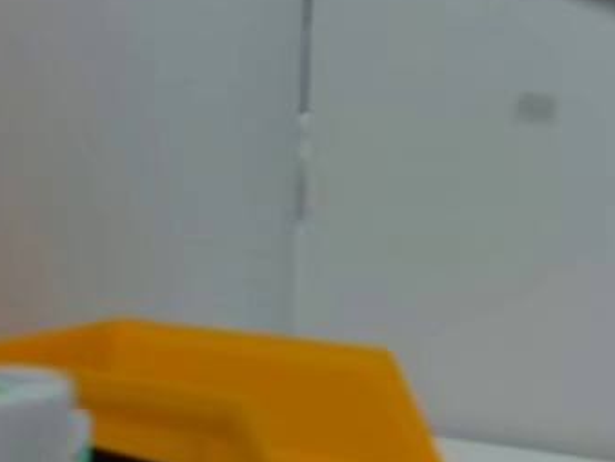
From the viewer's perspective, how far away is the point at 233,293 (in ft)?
2.784

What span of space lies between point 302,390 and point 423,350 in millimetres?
329

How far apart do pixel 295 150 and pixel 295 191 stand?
35mm

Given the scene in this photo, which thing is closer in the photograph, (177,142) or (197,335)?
(197,335)

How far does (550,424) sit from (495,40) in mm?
297

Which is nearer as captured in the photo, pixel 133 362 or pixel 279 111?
pixel 133 362

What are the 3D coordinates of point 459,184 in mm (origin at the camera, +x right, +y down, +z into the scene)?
(119, -37, 877)

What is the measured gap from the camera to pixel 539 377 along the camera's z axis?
860 mm

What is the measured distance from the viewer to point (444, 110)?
0.879 m

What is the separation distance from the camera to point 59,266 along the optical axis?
668 millimetres

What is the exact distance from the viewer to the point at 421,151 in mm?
888

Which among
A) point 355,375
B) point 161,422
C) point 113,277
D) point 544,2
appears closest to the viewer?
point 161,422

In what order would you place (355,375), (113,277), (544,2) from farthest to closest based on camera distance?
(544,2)
(113,277)
(355,375)

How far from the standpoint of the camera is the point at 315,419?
0.578 m

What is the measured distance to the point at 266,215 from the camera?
88.4 centimetres

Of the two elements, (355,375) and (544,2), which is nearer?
(355,375)

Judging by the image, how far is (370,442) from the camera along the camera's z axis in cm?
56.4

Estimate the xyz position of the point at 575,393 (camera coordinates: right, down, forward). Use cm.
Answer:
(20.1, 12.2, 85.0)

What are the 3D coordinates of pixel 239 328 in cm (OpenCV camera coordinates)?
(-5.3, 7.6, 85.7)

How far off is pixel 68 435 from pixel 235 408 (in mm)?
261

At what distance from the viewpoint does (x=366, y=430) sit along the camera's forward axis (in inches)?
22.23

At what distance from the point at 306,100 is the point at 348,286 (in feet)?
0.521

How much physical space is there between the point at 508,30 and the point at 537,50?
27 mm
